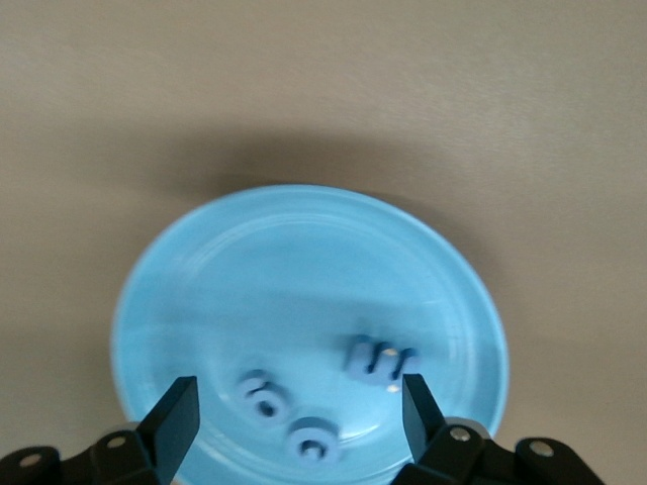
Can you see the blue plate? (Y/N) Y
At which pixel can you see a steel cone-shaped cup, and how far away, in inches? This photo doesn't show any steel cone-shaped cup.
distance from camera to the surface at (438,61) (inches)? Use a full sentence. In this image, the depth of the surface at (438,61) is roughly 6.9 inches.
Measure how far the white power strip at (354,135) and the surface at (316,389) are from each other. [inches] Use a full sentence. I can't spot any white power strip.
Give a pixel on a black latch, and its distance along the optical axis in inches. The camera can't see the black latch from here.
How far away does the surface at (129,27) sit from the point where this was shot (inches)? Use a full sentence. Seen from the camera, the surface at (129,27) lies at a depth of 7.2 inches.
